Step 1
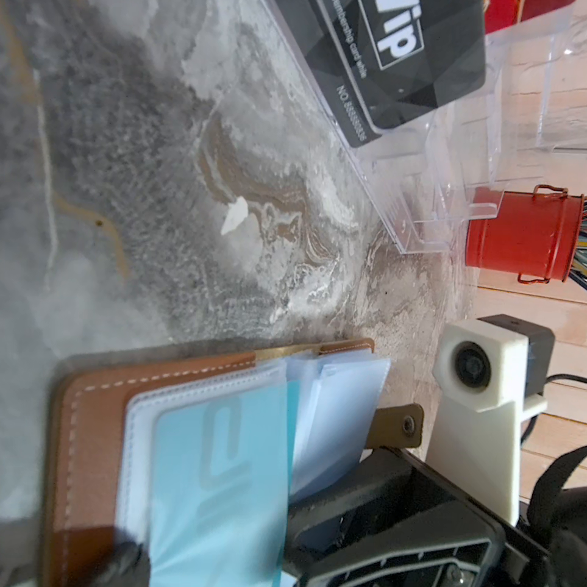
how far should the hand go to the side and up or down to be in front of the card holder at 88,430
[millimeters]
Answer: Shift it 51 mm to the left and 32 mm up.
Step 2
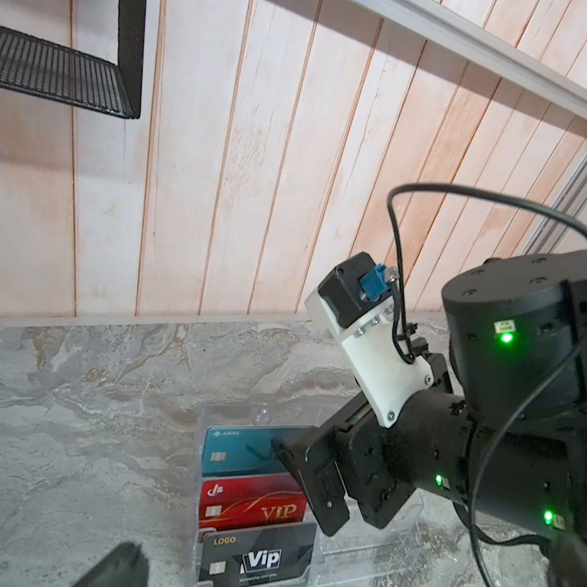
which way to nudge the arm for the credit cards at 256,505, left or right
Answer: Should be left.
